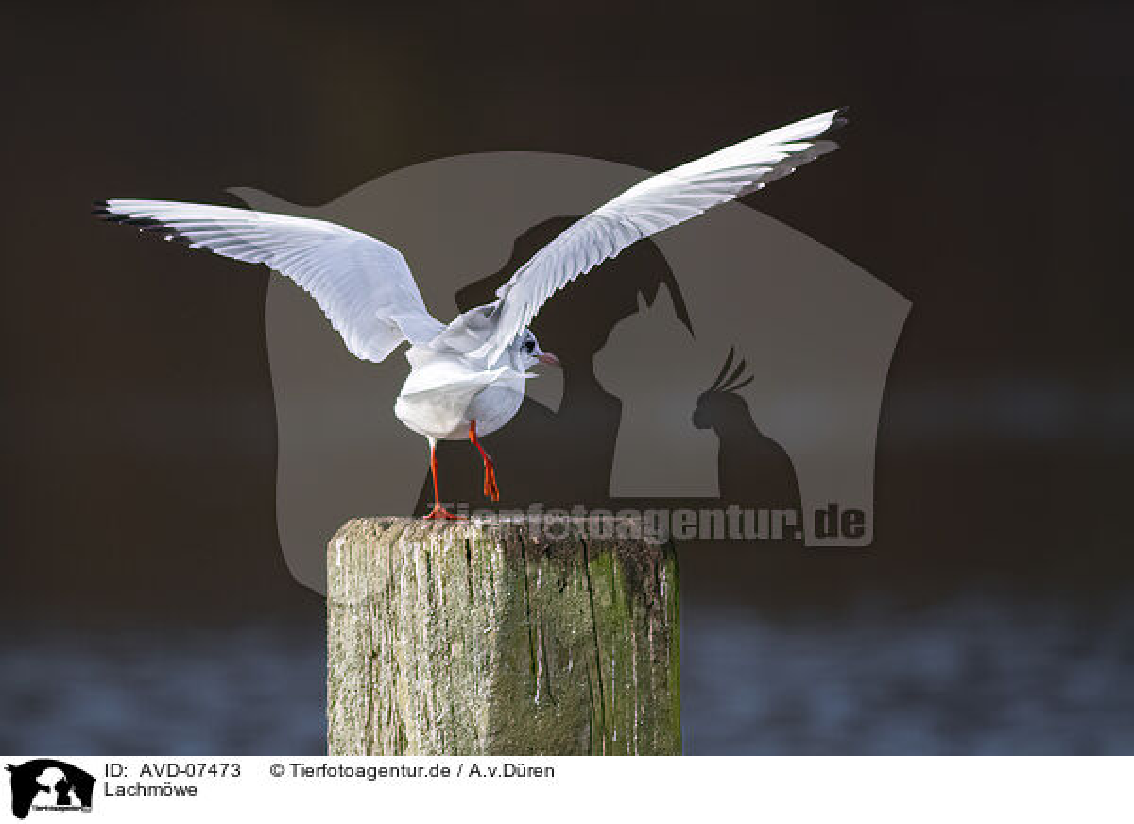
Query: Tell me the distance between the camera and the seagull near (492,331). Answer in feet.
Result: It's roughly 6.5 feet from the lens.
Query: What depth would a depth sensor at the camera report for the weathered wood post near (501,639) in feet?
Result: Its depth is about 5.5 feet.
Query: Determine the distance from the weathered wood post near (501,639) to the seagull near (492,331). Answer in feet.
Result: I'd say 1.4 feet.
